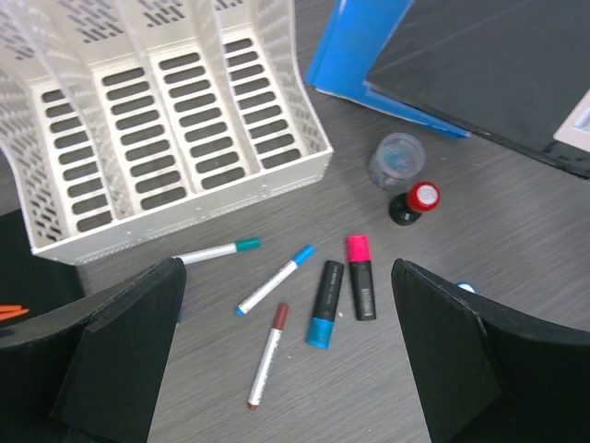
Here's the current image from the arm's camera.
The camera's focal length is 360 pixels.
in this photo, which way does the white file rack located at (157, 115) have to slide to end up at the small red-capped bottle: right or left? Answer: right
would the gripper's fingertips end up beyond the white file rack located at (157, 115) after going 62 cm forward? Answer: yes
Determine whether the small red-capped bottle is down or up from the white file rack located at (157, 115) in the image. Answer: down
